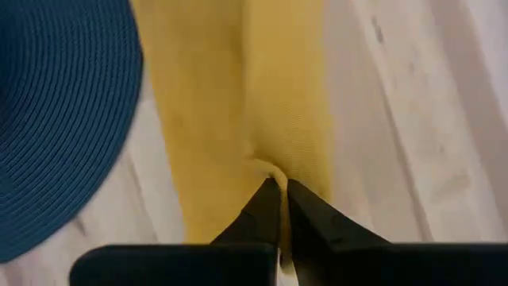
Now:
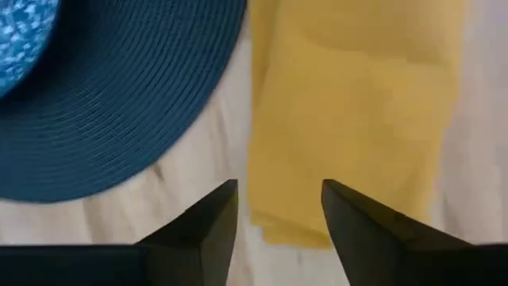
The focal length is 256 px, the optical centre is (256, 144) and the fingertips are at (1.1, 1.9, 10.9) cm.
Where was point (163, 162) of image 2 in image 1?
[84, 217]
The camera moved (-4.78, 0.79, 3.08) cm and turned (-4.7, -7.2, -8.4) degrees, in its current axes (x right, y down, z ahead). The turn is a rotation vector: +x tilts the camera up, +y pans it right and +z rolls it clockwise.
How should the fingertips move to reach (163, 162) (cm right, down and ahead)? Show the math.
Same point in image 1: (84, 217)
Lens distortion: small
Without the rotation = (84, 217) rotated by (4.7, 7.2, 8.4) degrees = (123, 169)
Shift in x = 123 - 163 = -40 px
Pixels from centre = 123 - 256 = -133 px
Depth = (focal length × move right - pixels from centre × move ahead) / shift = (256 × (-4.78) - (-133) × 3.08) / (-40) = (-1223.68 - (-409.64)) / (-40) = -814.04 / (-40) = 20.4 cm
Right of the camera = (x - centre x) × depth / focal length = (163 - 256) × 20.4 / 256 = -7.4 cm
Down from the camera = (y - centre y) × depth / focal length = (162 - 144) × 20.4 / 256 = 1.4 cm
From the fingertips = (right, down, depth) - fingertips = (-7.4, 1.4, 20.4) - (1.1, 1.9, 10.9) = (-8.5, -0.5, 9.5) cm
Between the fingers? no
